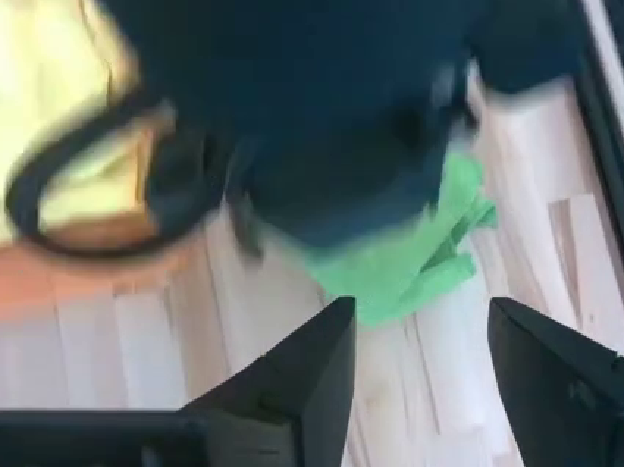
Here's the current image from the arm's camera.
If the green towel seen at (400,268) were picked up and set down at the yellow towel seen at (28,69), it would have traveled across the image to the left.
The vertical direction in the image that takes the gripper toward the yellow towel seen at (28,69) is up.
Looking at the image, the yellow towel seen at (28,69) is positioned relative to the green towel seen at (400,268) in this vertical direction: up.
